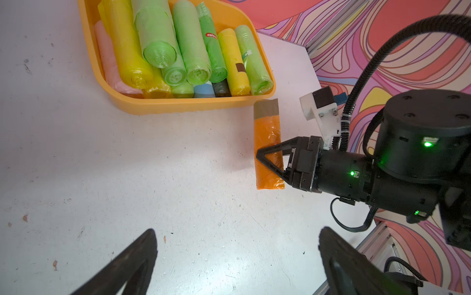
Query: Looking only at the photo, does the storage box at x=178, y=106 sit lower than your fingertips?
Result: no
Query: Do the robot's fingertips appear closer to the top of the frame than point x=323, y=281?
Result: yes
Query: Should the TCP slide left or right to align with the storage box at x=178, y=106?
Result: left
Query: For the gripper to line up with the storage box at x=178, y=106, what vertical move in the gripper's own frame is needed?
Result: up: 2 centimetres
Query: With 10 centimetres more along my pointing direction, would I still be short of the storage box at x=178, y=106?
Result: yes
